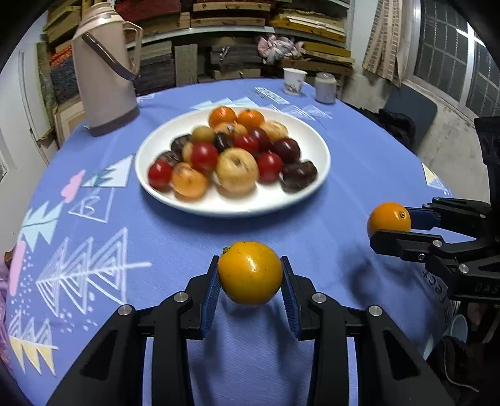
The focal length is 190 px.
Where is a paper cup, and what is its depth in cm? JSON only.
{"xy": [294, 81], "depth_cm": 47.2}
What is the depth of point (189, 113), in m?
0.296
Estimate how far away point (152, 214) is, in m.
0.199
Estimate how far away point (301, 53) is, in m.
1.063
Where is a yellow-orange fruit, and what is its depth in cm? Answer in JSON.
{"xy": [250, 272], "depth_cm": 9.2}
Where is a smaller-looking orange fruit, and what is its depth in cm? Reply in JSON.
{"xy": [388, 219], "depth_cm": 11.0}
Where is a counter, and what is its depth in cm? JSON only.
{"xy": [359, 175], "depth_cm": 26.0}
